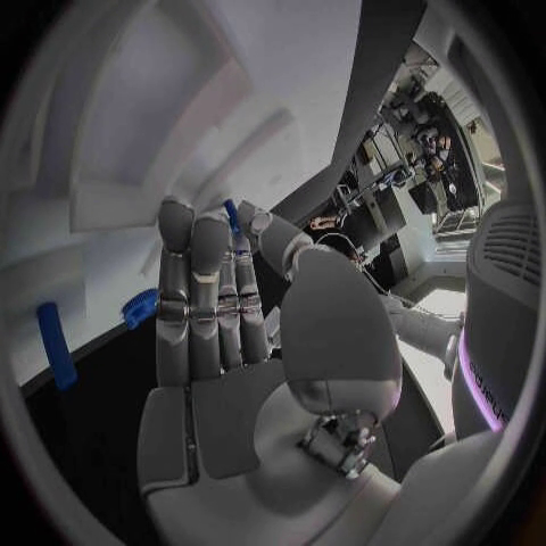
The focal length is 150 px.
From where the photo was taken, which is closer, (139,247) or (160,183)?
(160,183)

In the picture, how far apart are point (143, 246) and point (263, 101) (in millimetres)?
118

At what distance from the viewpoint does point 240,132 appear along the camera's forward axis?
71 millimetres

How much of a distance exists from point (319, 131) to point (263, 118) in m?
0.069

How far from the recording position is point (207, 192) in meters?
0.100

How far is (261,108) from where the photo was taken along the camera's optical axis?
63mm

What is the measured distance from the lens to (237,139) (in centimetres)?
7.4

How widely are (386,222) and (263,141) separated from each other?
1.356m

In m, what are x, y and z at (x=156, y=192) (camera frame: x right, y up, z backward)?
(-0.063, 0.036, -0.067)

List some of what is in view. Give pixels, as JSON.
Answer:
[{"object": "blue peg", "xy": [54, 346]}]

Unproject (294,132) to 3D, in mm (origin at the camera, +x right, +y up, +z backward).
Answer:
(19, 85, -96)

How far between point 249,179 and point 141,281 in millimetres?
152

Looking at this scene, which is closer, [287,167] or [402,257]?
[287,167]

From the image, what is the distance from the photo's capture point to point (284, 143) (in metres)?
0.104

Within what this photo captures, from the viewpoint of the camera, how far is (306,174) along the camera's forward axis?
0.633 feet

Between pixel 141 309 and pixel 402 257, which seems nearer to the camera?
pixel 141 309

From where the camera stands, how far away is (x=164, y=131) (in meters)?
0.043

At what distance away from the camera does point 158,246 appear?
11.4cm
